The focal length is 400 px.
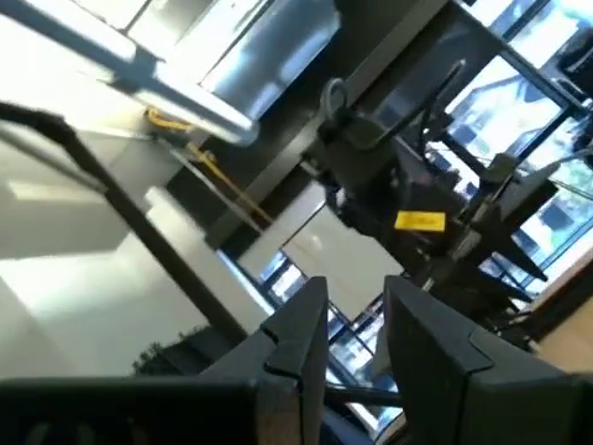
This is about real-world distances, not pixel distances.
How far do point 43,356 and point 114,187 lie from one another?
2.562 meters

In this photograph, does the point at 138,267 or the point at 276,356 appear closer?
the point at 276,356

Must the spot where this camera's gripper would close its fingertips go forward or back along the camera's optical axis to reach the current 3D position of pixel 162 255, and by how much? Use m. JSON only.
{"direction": "forward", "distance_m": 0.561}

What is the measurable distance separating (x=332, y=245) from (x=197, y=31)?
1.948 meters

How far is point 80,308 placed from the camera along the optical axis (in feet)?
9.935

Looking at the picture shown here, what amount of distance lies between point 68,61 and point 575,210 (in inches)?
136.16

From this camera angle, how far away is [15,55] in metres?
1.960

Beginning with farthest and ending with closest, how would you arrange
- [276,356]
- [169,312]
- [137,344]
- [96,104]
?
[169,312]
[137,344]
[96,104]
[276,356]

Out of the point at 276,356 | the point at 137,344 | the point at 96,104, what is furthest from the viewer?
the point at 137,344

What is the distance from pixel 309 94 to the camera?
12.153 ft

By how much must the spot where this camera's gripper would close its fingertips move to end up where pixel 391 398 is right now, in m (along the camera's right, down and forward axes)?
(0.167, 0.323, 0.654)

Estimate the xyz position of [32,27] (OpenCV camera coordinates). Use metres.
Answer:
(-0.927, -0.686, 1.458)

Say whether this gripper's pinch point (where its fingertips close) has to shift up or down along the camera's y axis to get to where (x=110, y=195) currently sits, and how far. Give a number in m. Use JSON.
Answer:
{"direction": "up", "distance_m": 0.064}

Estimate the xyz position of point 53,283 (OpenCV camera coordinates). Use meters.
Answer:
(-1.796, 0.454, 3.063)

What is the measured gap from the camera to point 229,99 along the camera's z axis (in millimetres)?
3041

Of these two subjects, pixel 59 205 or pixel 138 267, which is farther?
pixel 138 267

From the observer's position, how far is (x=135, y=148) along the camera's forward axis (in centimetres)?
331.9

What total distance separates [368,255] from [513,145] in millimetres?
1577

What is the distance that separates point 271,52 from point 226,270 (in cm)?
202.6

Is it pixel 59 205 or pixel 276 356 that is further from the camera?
pixel 59 205

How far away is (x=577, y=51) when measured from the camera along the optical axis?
2.083 metres

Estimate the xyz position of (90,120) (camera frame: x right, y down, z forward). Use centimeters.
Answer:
(-134.7, -67.0, 270.2)

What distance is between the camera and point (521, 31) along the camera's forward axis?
330.0 centimetres

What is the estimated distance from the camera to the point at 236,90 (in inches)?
119.27

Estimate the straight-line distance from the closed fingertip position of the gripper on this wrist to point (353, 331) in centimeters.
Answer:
361.3

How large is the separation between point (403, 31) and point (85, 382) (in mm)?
3960

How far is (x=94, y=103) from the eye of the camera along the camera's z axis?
2.620m
